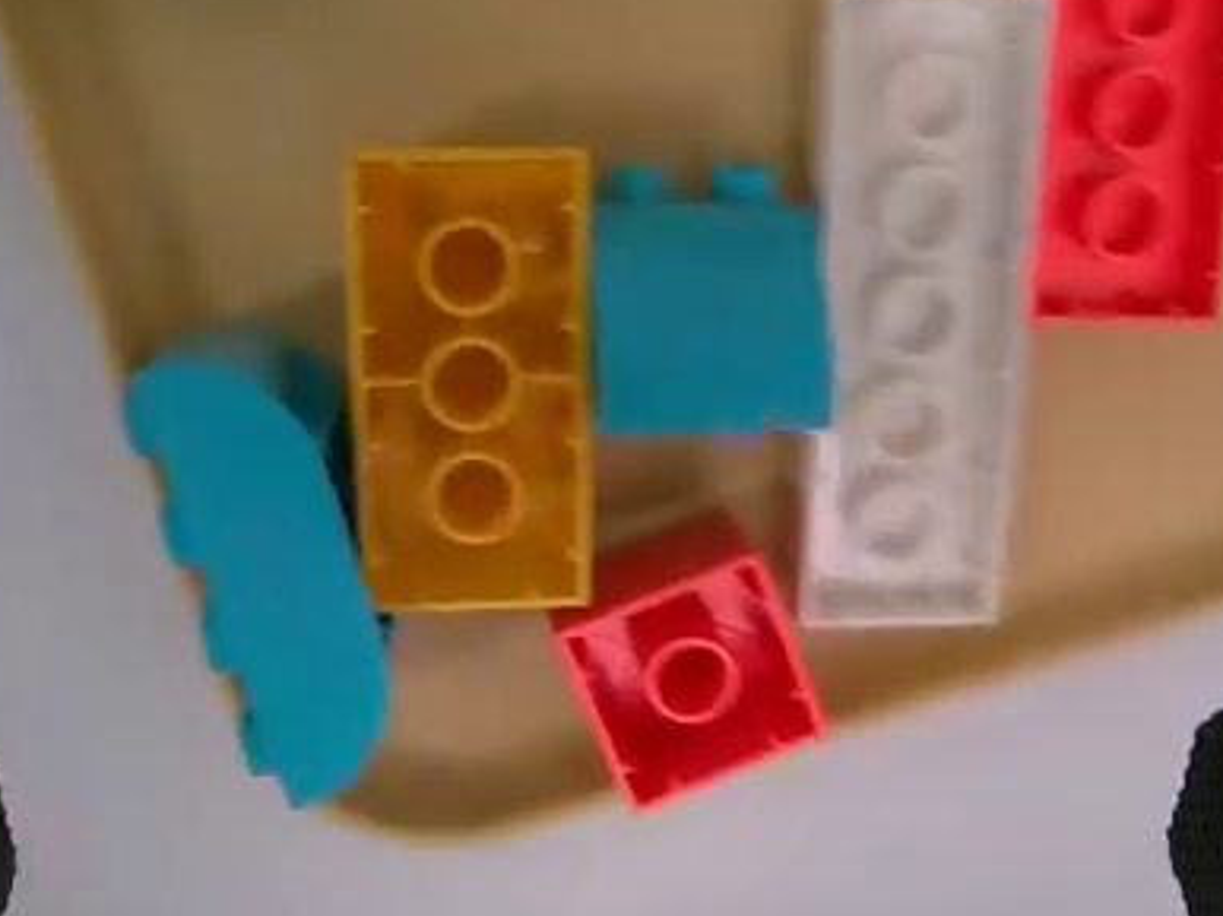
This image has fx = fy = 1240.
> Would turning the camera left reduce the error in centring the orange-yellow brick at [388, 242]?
Yes
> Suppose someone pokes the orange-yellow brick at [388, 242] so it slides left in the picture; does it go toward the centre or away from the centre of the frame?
Away from the centre
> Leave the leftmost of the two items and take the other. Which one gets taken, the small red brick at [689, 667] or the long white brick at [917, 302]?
The long white brick
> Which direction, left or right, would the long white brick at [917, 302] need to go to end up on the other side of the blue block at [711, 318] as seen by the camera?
Left
